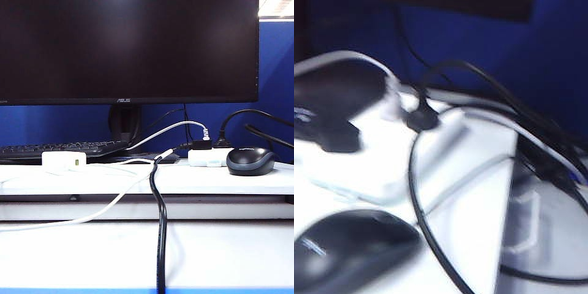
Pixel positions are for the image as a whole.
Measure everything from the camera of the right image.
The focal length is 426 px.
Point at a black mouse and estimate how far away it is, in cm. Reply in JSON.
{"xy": [341, 255], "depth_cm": 28.3}
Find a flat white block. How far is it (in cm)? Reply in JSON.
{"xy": [392, 162], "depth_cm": 39.1}
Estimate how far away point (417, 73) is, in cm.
63.3
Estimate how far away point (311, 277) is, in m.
0.27
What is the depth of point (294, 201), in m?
0.37
